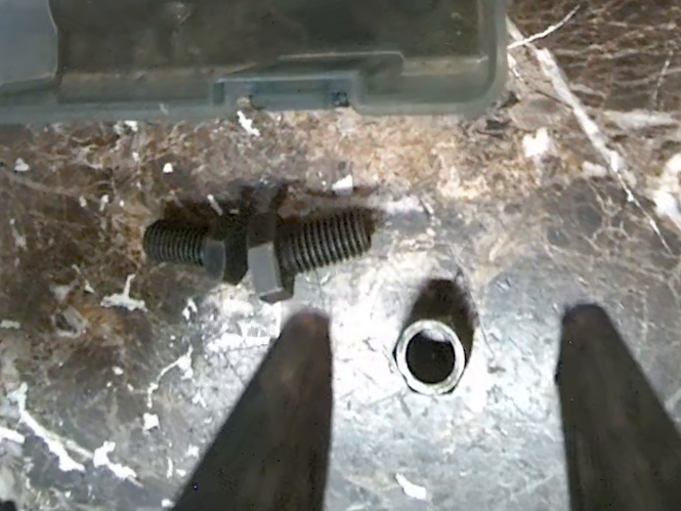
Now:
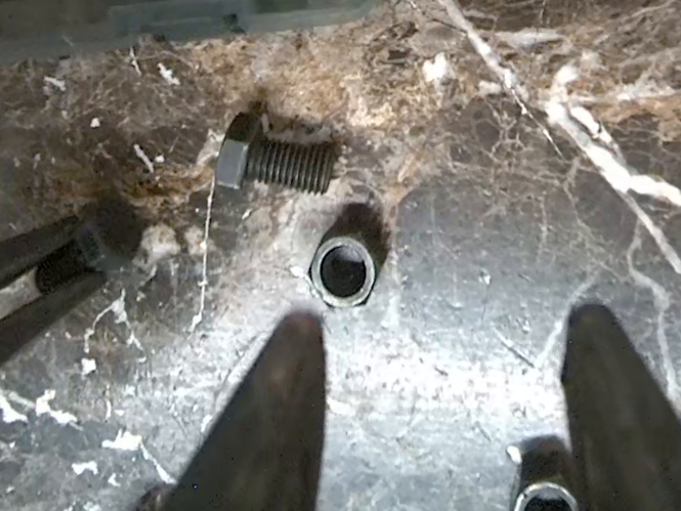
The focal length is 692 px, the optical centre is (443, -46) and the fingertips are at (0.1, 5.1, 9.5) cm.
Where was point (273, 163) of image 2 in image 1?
[356, 230]
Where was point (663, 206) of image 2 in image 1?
out of view
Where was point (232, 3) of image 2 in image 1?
[342, 82]
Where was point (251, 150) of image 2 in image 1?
[333, 214]
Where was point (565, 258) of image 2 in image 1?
[665, 359]
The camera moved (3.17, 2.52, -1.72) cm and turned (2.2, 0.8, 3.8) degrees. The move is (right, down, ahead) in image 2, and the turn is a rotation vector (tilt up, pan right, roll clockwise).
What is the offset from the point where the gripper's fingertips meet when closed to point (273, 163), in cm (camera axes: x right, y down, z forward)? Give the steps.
Same point in image 1: (356, 230)
Lens distortion: small
Without the rotation = (356, 230) rotated by (-2.2, -0.8, -3.8) degrees = (364, 267)
Disparity in y = 267 − 163 = 104 px
Pixels from centre = 267 − (-46) = 313 px
Depth = (focal length × move down − pixels from centre × move ahead) / disparity = (692 × 2.52 − 313 × (-1.72)) / 104 = (1743.84 − (-538.36)) / 104 = 2282.2 / 104 = 21.9 cm
Right of the camera ≈ -5.4 cm
Down from the camera ≈ 6.2 cm
Offset = (right, down, depth) − fingertips = (-5.4, 6.2, 21.9) − (0.1, 5.1, 9.5) = (-5.5, 1.1, 12.4) cm
Would closing now pinch that exact spot? no
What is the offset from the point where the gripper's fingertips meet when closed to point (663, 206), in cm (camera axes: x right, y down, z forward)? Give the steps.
Same point in image 1: out of view, so can't triangulate
Depth ≈ 21.5 cm
Right of the camera ≈ 6.8 cm
Down from the camera ≈ 7.3 cm
Offset = (right, down, depth) − fingertips = (6.8, 7.3, 21.5) − (0.1, 5.1, 9.5) = (6.7, 2.2, 12.0) cm
Would closing now pinch that exact spot? no
